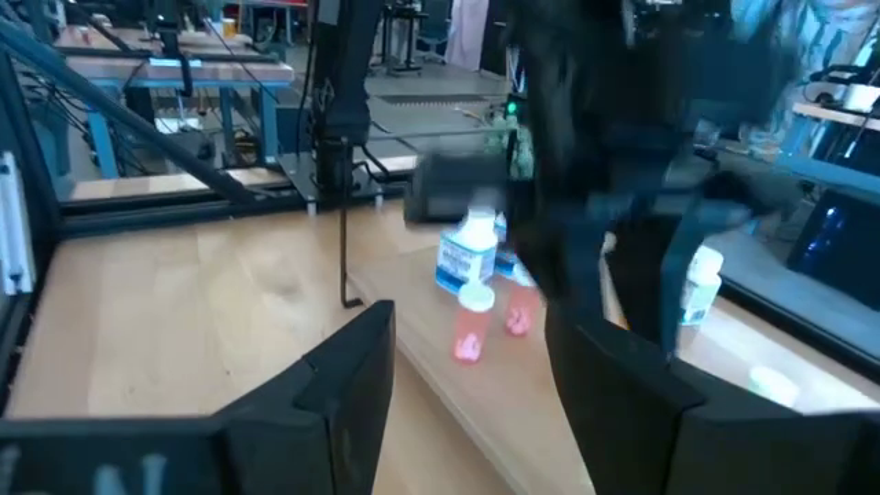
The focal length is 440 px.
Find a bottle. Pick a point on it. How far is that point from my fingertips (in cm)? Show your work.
Where the fingertips would meet: at (482, 320), depth ≈ 10.9 cm
Bottle: at (469, 242), depth ≈ 40.1 cm
Ahead = object depth − fingertip depth = 40.1 − 10.9 = 29.2 cm
Right of the fingertips ≈ 1.6 cm
Down from the fingertips ≈ -2.1 cm
Distance = √(ahead² + right² + down²) = √(29.2² + 1.6² + (-2.1)²) = 29.3 cm
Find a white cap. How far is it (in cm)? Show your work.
Position in the image: (475, 293)
Edges: (458, 297), (494, 297)
Span in pixels = 494 − 458 = 36 px
Actual span ≈ 2.8 cm
Depth = focal length × actual span ÷ span in pixels = 440 × 2.8 ÷ 36 = 34.2 cm
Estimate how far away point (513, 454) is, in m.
0.283
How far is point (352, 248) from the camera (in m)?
0.587
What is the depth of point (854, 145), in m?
2.999
